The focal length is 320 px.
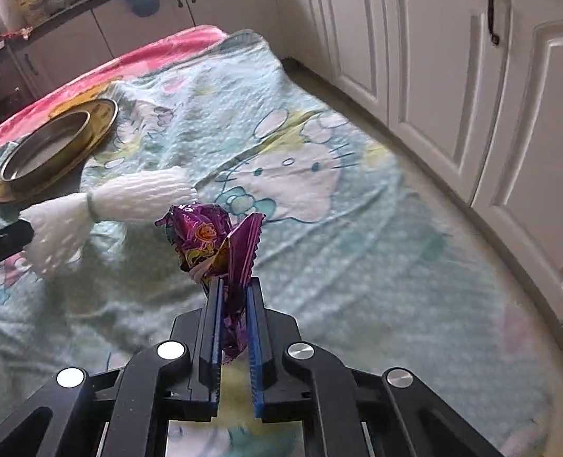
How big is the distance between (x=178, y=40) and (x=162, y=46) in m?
0.03

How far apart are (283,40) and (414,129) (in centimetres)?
93.9

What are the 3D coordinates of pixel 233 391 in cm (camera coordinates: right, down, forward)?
(-2.0, 7.8, 13.8)

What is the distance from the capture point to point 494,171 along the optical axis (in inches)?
23.82

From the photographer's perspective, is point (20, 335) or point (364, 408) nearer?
point (364, 408)

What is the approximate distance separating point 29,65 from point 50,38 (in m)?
0.17

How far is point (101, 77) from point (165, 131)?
377 mm

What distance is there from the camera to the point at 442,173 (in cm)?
81.4

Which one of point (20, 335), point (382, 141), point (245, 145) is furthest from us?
point (382, 141)

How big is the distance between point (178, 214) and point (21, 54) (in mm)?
1579

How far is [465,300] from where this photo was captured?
147 millimetres

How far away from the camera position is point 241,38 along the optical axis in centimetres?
42.5

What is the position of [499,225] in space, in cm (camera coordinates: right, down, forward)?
(52.9, 0.2, 64.9)

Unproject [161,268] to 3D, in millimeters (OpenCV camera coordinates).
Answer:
(-73, 26, 188)

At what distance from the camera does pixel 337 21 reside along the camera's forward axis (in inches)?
37.09

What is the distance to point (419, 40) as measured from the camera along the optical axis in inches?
25.10

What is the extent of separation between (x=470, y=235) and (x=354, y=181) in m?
0.76

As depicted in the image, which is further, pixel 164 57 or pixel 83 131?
pixel 164 57

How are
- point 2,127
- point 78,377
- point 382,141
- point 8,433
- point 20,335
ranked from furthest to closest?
point 382,141
point 2,127
point 20,335
point 78,377
point 8,433

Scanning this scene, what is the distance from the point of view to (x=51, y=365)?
0.488ft

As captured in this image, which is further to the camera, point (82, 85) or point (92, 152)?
point (82, 85)

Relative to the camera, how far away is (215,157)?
9.85 inches

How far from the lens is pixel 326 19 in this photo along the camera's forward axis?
99.9 centimetres
